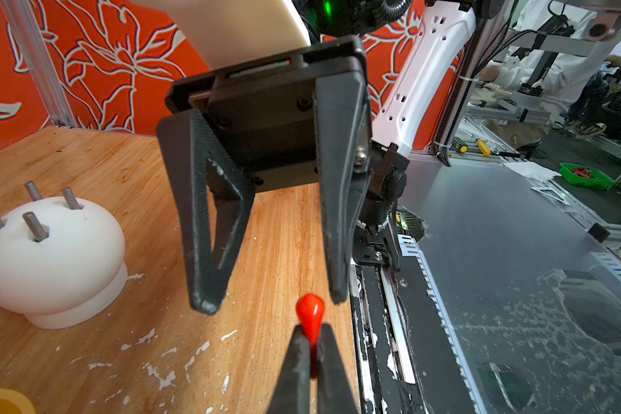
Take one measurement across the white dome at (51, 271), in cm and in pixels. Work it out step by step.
Physical size ≈ 13.6 cm
Edges: (46, 328), (58, 196)
Size in pixels = sqrt((58 - 46)^2 + (328 - 196)^2) = 133 px
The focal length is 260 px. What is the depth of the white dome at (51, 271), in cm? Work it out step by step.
Depth = focal length * physical size / size in pixels = 260 * 13.6 / 133 = 26.6 cm
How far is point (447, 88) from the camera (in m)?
0.66
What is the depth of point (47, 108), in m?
0.69
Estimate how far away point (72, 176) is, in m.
0.51
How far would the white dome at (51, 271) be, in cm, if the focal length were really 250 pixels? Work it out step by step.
Depth = focal length * physical size / size in pixels = 250 * 13.6 / 133 = 25.6 cm
